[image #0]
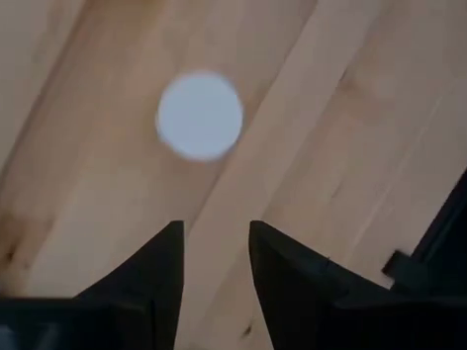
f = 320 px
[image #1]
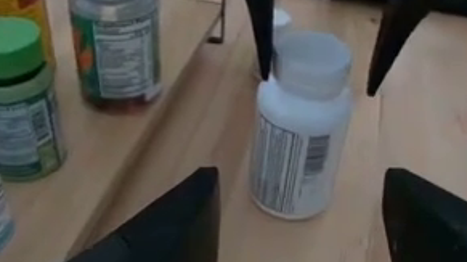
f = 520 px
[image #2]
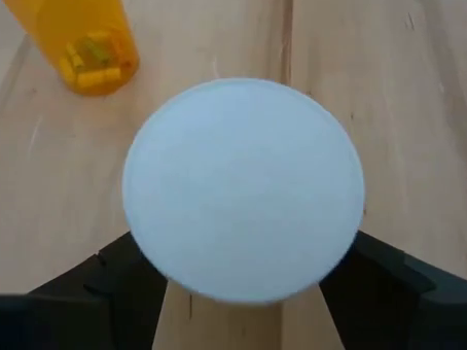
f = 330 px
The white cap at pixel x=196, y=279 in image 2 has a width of 5 centimeters.
